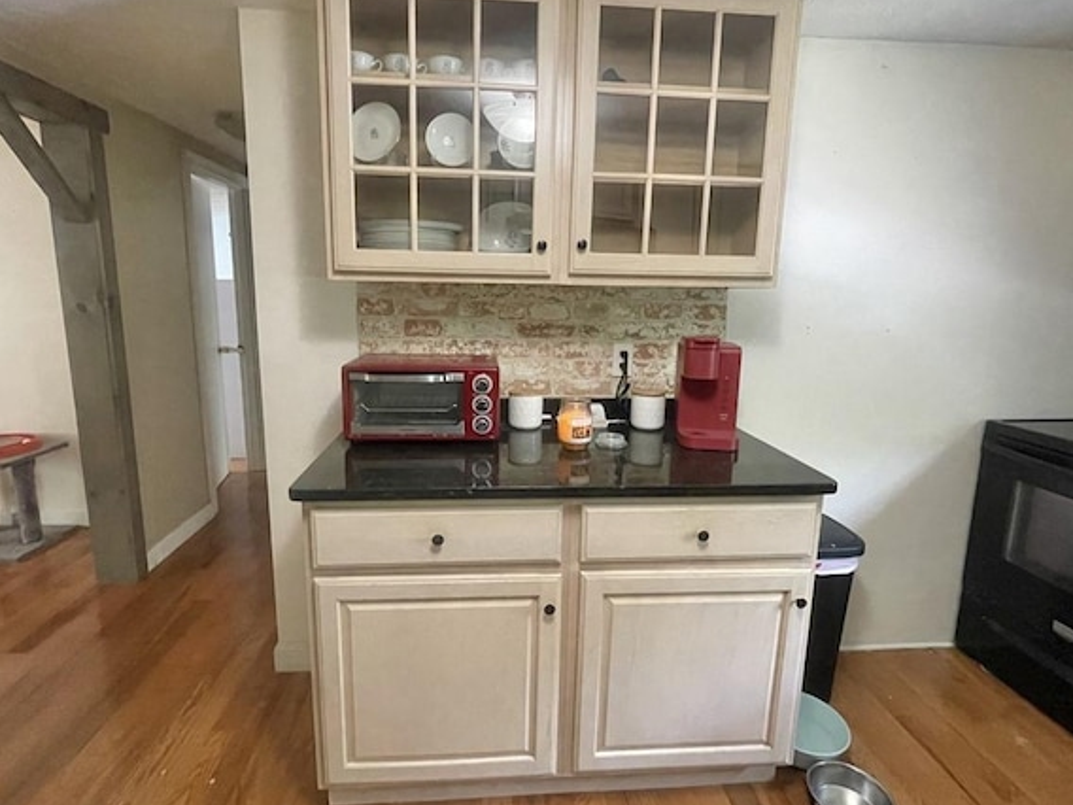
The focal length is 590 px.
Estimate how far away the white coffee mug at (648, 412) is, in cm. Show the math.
Edge pixels: (648, 393), (648, 431)
Real size ≈ 11.9 cm
Size in the image = 431 - 393 = 38 px
Depth = focal length * real size / size in the image = 590 * 11.9 / 38 = 184.8 cm
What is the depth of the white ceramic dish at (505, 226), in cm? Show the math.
Edge pixels: (479, 226), (531, 226)
Real size ≈ 14.2 cm
Size in the image = 531 - 479 = 52 px
Depth = focal length * real size / size in the image = 590 * 14.2 / 52 = 161.1 cm
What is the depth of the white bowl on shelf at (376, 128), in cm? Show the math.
Edge pixels: (375, 101), (375, 163)
Real size ≈ 16.2 cm
Size in the image = 163 - 101 = 62 px
Depth = focal length * real size / size in the image = 590 * 16.2 / 62 = 154.2 cm
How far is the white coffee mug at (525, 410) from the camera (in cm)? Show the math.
Edge pixels: (507, 413), (544, 413)
Real size ≈ 11.3 cm
Size in the image = 544 - 507 = 37 px
Depth = focal length * real size / size in the image = 590 * 11.3 / 37 = 180.2 cm
